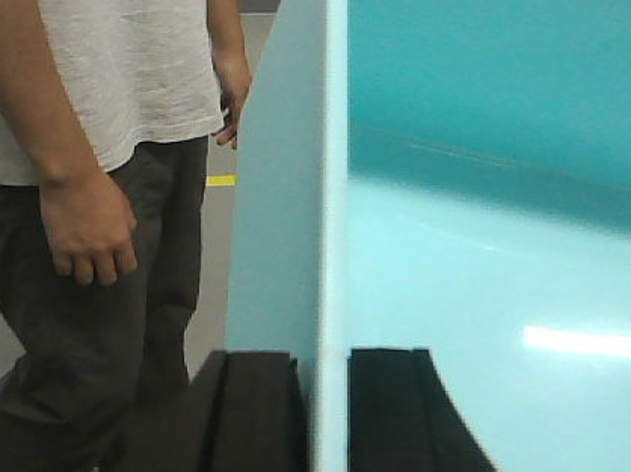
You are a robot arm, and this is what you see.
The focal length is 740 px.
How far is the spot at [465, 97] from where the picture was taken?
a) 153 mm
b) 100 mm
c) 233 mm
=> c) 233 mm
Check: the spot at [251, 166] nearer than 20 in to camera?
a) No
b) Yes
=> b) Yes
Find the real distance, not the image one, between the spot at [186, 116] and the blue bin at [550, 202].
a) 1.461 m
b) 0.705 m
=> b) 0.705 m
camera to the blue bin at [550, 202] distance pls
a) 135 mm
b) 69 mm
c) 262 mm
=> c) 262 mm
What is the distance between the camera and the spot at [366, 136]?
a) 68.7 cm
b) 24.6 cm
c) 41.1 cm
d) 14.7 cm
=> b) 24.6 cm
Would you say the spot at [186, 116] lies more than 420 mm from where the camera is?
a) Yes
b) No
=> a) Yes
